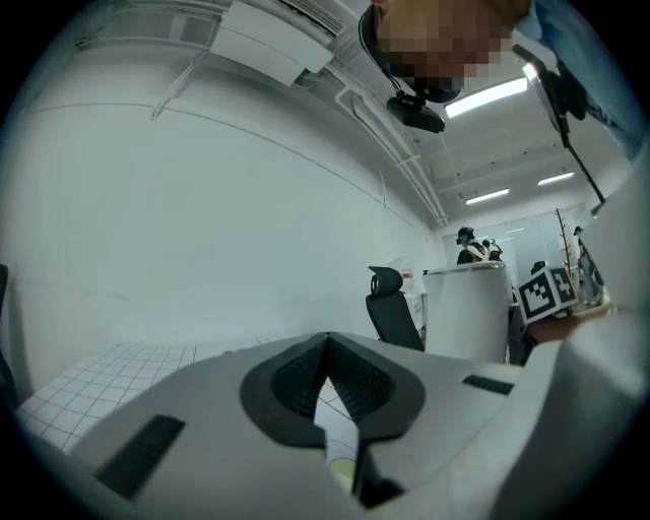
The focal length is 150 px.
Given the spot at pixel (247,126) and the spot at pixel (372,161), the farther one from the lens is the spot at pixel (372,161).
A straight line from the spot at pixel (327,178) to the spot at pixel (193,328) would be 1.42 metres long.
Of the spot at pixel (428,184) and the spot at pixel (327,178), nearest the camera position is the spot at pixel (327,178).
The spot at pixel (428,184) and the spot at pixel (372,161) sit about 1.12 metres from each other.
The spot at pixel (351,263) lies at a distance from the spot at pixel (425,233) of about 2.81 metres.
